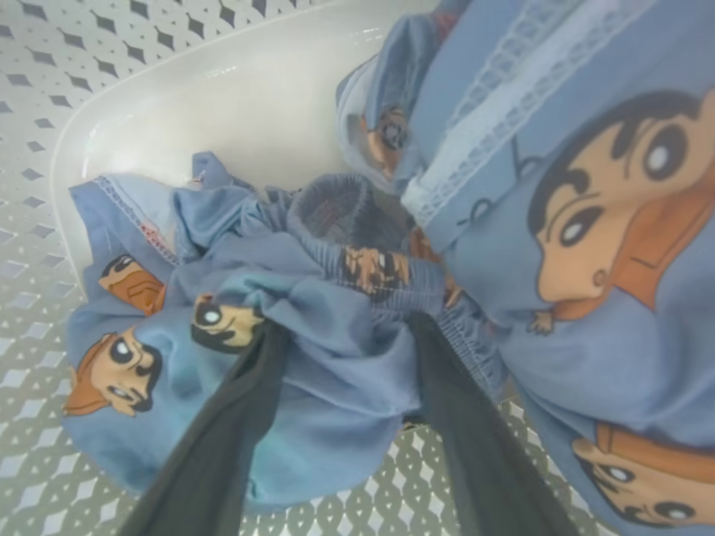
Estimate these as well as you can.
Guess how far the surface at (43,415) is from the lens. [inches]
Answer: 5.1
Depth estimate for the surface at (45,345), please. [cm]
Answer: 13.7
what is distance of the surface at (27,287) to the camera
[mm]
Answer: 134
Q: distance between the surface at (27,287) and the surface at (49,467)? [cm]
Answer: 6.6
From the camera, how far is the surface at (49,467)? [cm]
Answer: 12.8
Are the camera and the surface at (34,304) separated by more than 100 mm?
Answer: yes
